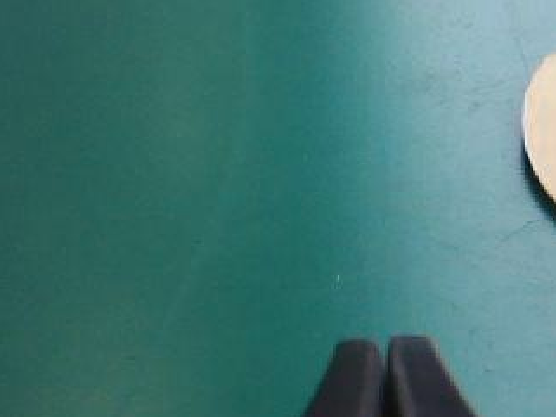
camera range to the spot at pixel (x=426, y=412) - 9.3 centimetres
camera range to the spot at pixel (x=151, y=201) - 42.4 centimetres
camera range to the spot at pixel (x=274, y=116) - 45.8 centimetres
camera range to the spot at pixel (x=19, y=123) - 49.0 centimetres
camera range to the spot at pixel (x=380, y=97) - 45.5 centimetres
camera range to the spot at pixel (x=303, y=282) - 36.8 centimetres
